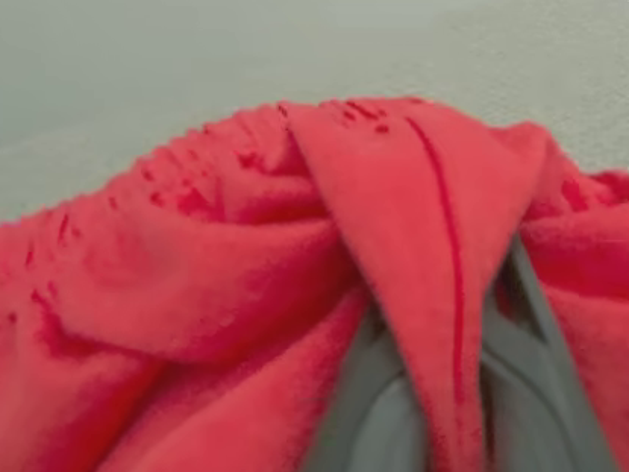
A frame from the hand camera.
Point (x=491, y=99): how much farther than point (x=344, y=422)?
around 30.4 centimeters

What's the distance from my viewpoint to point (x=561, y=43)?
around 45.7 centimeters

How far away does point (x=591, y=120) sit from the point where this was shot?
around 35.8 centimeters

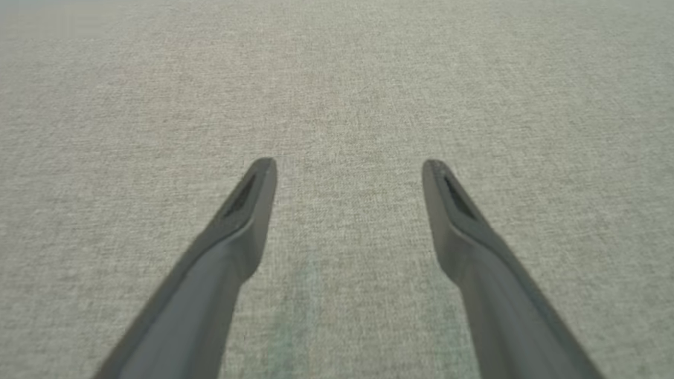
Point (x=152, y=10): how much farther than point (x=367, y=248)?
around 14.5 centimeters

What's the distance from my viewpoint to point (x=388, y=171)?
around 16.3 centimeters

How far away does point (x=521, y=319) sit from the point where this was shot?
around 6.4 centimeters

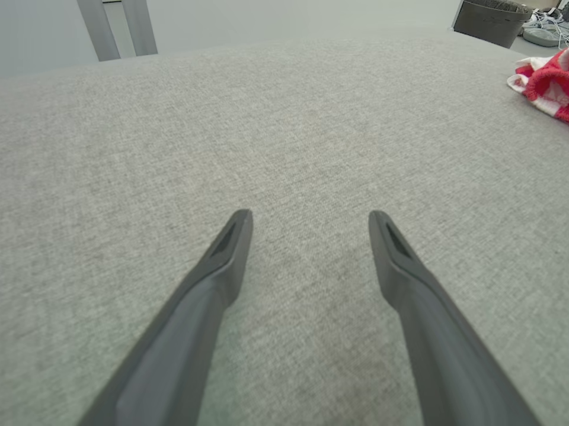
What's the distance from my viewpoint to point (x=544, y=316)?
around 10.0 centimeters

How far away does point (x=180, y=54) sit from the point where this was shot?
around 25.8 centimeters

